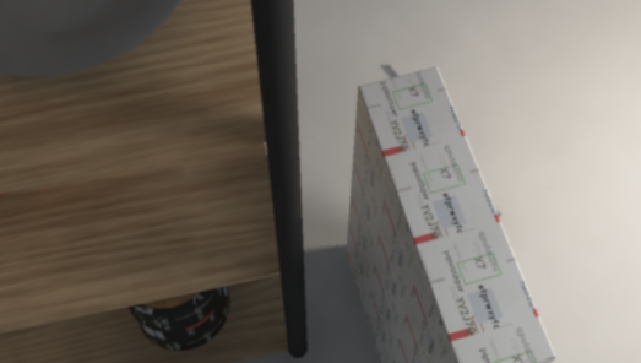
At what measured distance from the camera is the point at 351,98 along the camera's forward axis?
0.966 metres

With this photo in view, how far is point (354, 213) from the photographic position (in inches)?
30.55

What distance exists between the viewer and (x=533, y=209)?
0.913 meters

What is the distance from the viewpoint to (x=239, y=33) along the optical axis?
51.0 centimetres

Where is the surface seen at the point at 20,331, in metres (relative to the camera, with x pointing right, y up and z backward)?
(-0.272, -0.136, -0.855)

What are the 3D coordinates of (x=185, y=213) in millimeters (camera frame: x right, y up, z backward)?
(-98, -24, -684)

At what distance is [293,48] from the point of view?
1.327ft

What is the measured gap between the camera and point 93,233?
2.223 feet

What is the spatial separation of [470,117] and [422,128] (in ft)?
1.200

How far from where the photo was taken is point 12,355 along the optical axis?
84.6cm

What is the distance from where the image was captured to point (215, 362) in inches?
33.20
